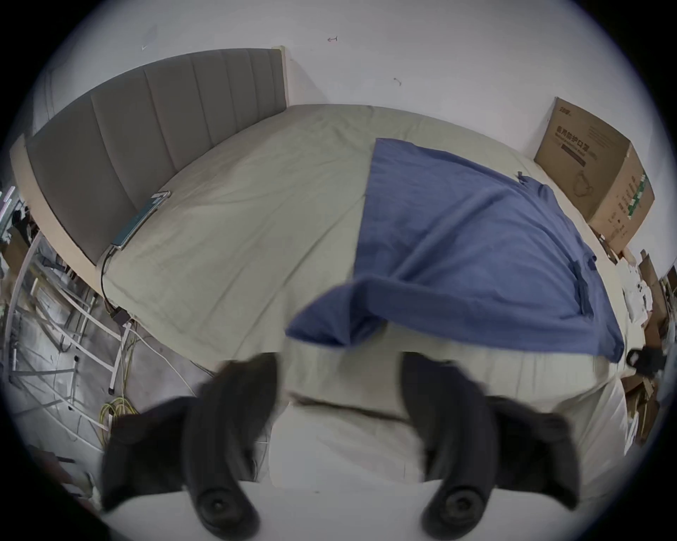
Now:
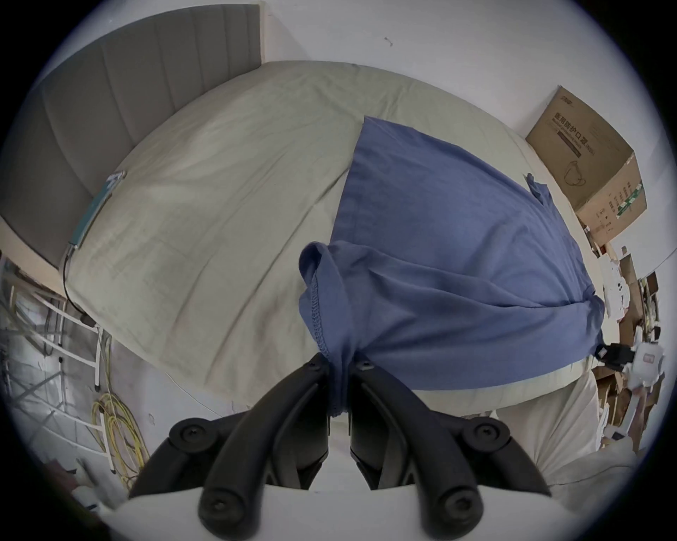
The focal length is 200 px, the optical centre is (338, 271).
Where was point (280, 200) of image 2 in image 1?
[308, 219]
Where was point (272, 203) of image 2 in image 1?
[302, 222]
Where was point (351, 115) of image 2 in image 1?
[366, 152]
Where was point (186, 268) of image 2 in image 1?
[227, 267]
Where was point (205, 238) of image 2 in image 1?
[245, 246]
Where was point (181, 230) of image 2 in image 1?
[224, 240]
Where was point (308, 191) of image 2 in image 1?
[331, 212]
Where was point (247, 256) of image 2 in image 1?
[281, 260]
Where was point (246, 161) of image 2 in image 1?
[280, 190]
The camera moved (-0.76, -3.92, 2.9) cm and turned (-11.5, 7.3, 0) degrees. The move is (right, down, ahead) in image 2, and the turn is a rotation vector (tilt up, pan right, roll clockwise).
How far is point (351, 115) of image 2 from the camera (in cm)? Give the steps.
In image 1: (366, 152)
Lens distortion: too large to triangulate
Estimated depth ≈ 29.3 cm
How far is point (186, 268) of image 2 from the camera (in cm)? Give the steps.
In image 1: (227, 267)
Lens distortion: too large to triangulate
Estimated depth ≈ 14.7 cm
